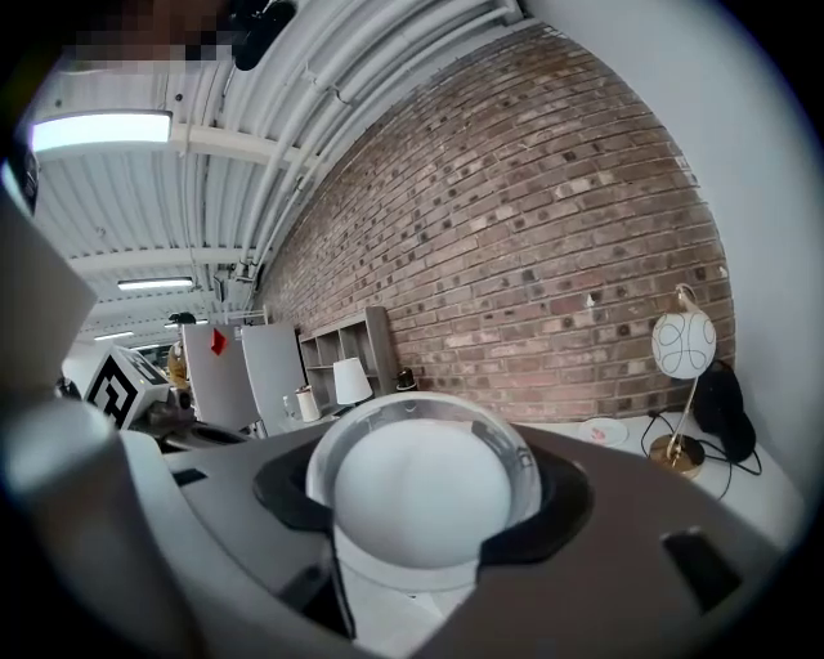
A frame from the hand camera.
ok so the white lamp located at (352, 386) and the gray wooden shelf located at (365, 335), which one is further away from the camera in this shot The gray wooden shelf is deeper.
